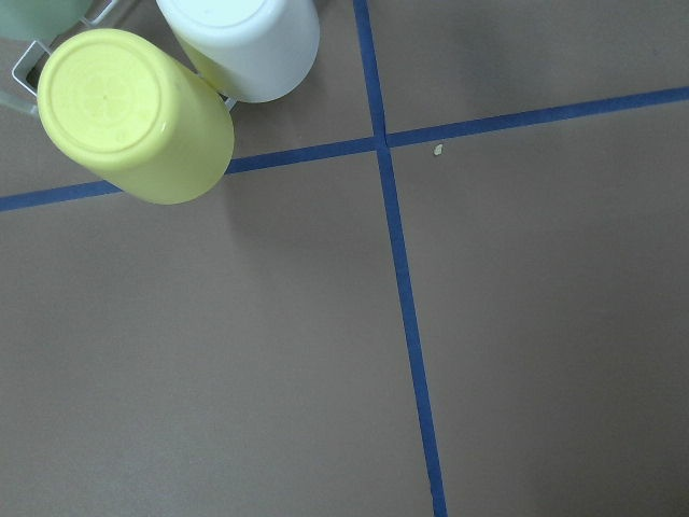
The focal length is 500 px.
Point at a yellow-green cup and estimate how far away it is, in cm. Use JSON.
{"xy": [123, 108], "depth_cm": 20.1}
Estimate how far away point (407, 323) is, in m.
0.367
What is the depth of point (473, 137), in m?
0.361
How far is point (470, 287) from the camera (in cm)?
36.7
